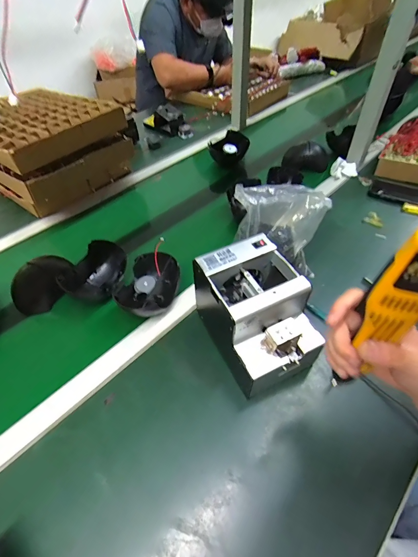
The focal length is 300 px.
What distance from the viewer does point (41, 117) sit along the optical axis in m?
0.788

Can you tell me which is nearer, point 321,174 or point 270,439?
point 270,439

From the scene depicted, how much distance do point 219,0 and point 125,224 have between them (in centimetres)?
92.3

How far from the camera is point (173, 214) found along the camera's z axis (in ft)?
3.096

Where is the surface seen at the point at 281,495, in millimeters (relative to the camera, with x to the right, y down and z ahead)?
(90, 271, 379)

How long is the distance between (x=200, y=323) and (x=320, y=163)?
2.105ft

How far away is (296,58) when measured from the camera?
1476mm

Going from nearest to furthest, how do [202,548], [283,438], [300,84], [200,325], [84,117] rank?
[202,548] < [283,438] < [200,325] < [84,117] < [300,84]

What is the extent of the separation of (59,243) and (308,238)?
0.715 meters

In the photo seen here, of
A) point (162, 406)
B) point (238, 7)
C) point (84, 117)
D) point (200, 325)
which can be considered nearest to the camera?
point (162, 406)

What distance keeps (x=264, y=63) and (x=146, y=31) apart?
19.96 inches

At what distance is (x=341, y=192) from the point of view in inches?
30.86

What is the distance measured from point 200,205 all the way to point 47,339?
542 millimetres

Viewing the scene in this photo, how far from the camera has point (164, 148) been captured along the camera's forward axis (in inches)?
41.20

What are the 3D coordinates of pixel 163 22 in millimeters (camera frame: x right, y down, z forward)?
(-181, -1025, 1213)

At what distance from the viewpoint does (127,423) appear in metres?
0.452

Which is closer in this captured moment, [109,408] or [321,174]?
[109,408]

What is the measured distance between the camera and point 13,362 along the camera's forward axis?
0.631m

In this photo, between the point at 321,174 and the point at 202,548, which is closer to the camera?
the point at 202,548

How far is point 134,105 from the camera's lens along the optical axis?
1.629 meters

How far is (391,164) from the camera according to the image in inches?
33.19

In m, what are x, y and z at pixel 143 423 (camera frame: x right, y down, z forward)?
(-0.098, 0.218, 0.455)

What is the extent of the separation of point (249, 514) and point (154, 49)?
1596 millimetres
